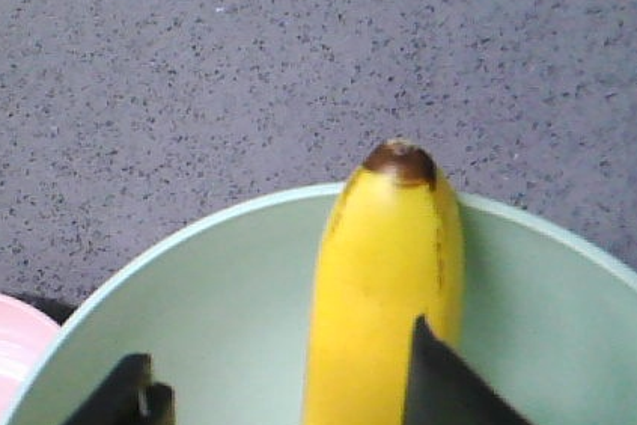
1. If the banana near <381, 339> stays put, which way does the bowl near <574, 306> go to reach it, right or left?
left
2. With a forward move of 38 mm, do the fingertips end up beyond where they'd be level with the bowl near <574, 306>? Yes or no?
no
